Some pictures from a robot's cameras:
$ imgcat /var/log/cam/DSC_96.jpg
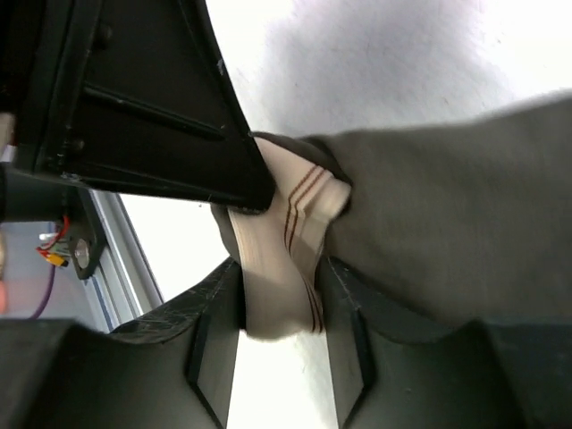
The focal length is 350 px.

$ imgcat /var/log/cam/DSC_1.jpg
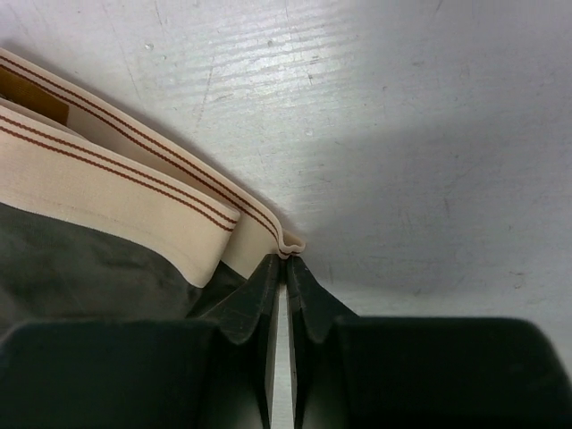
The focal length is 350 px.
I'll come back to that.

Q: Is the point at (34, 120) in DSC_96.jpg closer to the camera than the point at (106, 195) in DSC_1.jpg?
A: yes
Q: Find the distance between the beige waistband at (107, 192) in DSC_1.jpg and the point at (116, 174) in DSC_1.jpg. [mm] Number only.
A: 9
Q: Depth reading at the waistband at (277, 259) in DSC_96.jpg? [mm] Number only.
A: 141
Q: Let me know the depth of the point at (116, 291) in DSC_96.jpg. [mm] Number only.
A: 323
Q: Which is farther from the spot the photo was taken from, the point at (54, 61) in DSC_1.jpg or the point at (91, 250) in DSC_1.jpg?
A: point at (91, 250) in DSC_1.jpg
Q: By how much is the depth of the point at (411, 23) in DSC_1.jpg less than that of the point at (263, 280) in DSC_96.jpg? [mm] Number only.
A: 29
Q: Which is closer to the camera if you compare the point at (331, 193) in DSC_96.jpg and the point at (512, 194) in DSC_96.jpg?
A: point at (512, 194) in DSC_96.jpg
